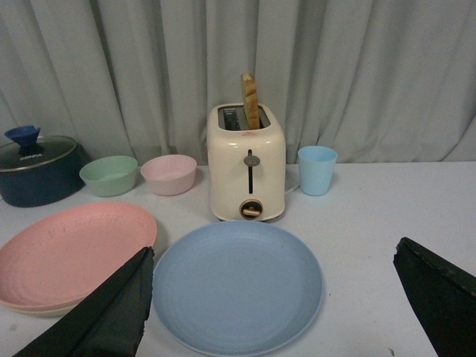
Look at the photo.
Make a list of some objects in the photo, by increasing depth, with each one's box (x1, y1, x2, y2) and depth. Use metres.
blue plate: [152, 221, 323, 356]; 0.403 m
pink plate: [0, 202, 157, 315]; 0.453 m
cream toaster: [207, 103, 286, 221]; 0.463 m
bread slice: [241, 73, 260, 130]; 0.500 m
light blue cup: [298, 146, 338, 196]; 0.555 m
dark blue pot: [0, 137, 86, 208]; 0.577 m
gray curtain: [0, 0, 476, 164]; 0.596 m
pink bowl: [141, 155, 197, 196]; 0.673 m
green bowl: [80, 155, 138, 197]; 0.675 m

